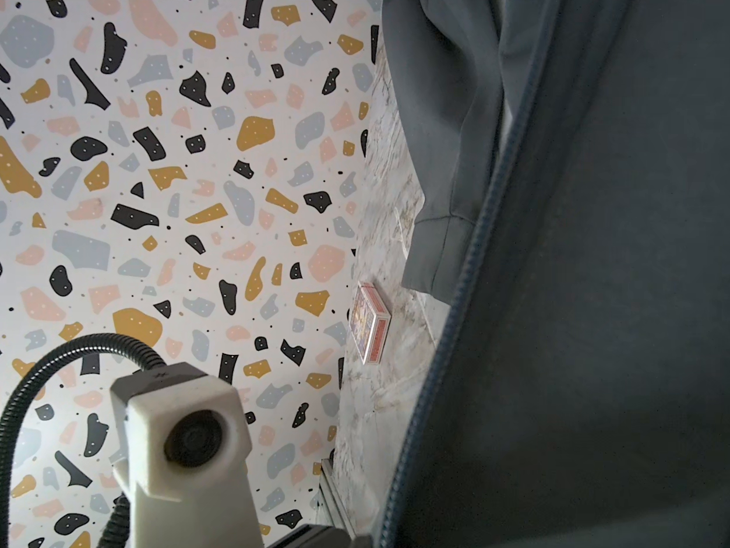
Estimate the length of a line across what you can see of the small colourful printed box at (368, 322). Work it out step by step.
True size: about 7.5 cm
Endpoints: (361, 358), (376, 289)
Size in pixels = sqrt((376 - 361)^2 + (358 - 289)^2) = 71 px
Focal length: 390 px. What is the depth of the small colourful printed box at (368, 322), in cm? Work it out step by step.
Depth = focal length * true size / size in pixels = 390 * 7.5 / 71 = 41.2 cm
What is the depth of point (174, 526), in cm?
13.0
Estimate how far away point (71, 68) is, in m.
0.515
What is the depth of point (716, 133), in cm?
6.5
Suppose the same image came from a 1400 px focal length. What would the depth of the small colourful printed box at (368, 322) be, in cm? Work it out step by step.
Depth = focal length * true size / size in pixels = 1400 * 7.5 / 71 = 147.9 cm
